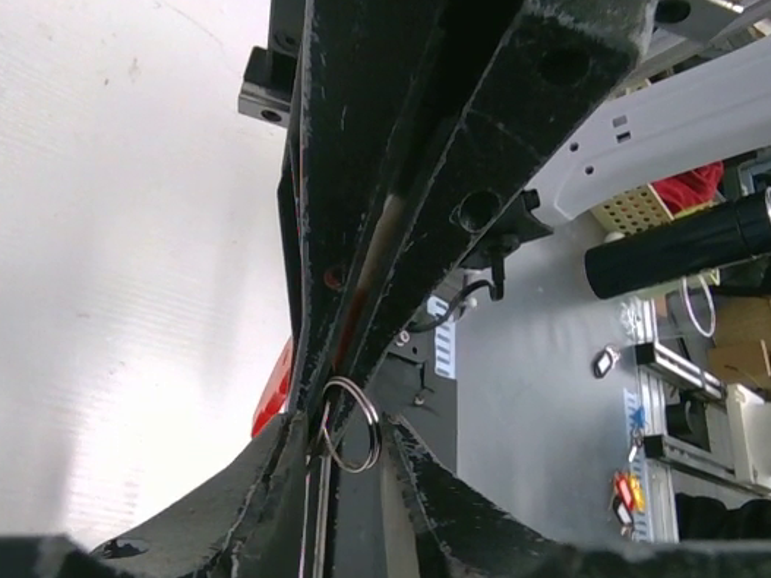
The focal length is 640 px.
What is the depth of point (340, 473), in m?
0.459
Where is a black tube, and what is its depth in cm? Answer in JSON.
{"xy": [721, 237], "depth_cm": 67.9}
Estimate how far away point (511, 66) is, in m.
0.094
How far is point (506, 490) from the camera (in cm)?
58.6
